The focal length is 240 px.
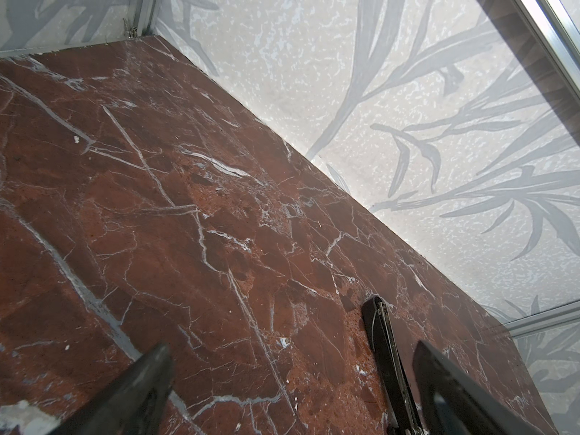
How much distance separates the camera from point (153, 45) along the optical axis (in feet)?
1.34

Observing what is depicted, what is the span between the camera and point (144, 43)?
395 millimetres

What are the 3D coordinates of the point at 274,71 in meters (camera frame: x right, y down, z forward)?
(-0.030, -0.265, 0.474)

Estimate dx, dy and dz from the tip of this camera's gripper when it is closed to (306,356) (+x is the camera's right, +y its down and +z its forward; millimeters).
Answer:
(18, 90, 170)

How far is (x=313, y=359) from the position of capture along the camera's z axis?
0.27m

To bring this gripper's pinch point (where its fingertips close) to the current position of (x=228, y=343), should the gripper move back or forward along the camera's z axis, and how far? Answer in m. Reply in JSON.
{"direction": "forward", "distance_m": 0.128}

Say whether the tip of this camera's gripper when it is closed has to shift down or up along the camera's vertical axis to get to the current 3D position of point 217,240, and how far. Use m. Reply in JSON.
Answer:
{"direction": "up", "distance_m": 0.027}

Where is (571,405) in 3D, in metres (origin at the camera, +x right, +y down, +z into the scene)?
(0.692, 0.432, 0.596)

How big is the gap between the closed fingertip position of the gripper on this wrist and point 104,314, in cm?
16.2

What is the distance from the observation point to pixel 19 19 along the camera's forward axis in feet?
0.96

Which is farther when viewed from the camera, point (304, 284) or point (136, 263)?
point (304, 284)

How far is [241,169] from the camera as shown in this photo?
0.37 meters

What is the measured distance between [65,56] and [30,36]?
0.281 feet

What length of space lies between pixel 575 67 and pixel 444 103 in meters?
0.17

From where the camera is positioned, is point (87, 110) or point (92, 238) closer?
point (92, 238)

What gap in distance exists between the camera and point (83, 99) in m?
0.27

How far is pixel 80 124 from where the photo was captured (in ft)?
0.82

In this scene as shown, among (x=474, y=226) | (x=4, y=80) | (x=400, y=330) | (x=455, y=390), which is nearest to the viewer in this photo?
(x=455, y=390)

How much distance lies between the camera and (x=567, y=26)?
33.6cm

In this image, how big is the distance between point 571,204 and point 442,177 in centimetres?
27.7

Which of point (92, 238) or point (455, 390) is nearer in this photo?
point (455, 390)

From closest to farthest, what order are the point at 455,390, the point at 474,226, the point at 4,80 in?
the point at 455,390 → the point at 4,80 → the point at 474,226

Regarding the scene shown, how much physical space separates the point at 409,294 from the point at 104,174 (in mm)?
504

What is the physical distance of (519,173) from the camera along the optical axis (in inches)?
19.90

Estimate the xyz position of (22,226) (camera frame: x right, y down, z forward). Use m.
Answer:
(-0.196, 0.006, 0.180)

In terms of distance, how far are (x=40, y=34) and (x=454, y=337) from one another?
815 mm

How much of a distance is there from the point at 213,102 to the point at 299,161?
187mm
